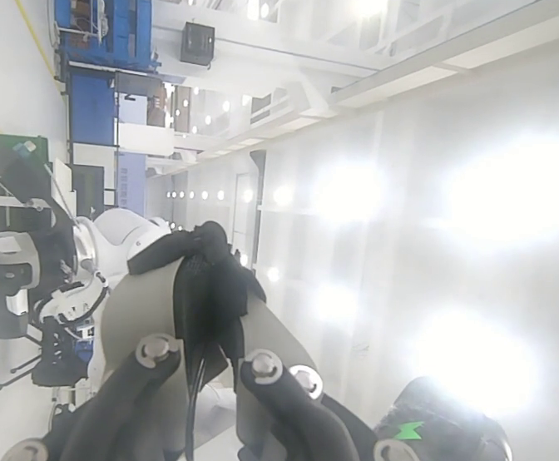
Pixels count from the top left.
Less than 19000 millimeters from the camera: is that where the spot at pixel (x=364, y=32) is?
Yes

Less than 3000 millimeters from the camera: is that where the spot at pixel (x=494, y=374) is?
No

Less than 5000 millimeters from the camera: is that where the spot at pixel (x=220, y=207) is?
No

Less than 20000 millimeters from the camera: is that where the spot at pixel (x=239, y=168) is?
Yes

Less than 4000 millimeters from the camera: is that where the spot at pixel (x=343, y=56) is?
No

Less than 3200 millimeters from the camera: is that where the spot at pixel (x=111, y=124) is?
No

